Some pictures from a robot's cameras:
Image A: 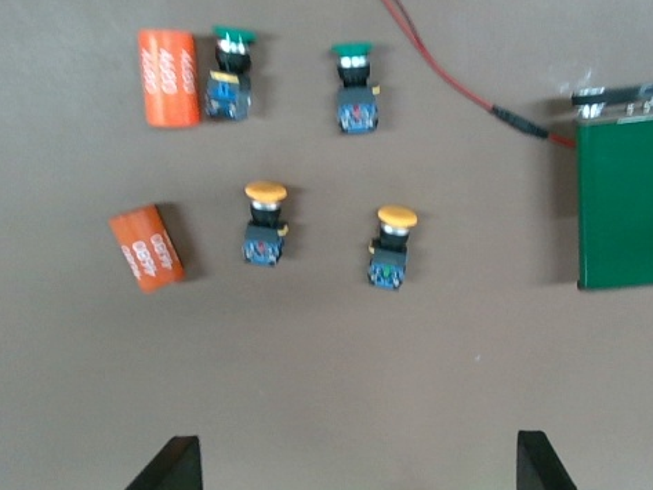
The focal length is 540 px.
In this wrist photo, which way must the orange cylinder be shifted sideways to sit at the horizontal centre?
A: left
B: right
B
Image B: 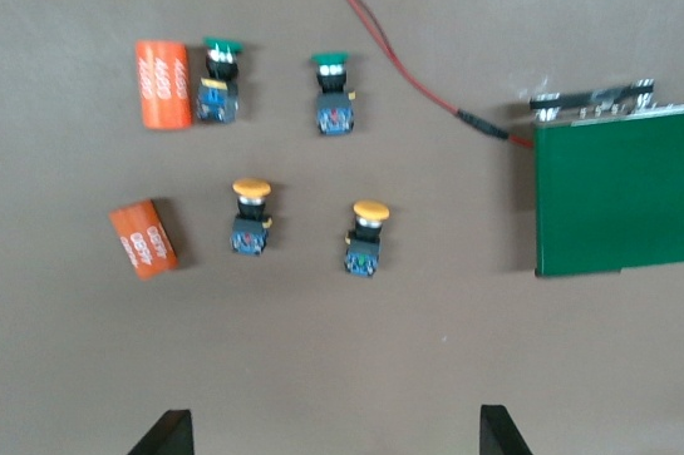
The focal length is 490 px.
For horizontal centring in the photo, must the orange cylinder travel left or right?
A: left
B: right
B
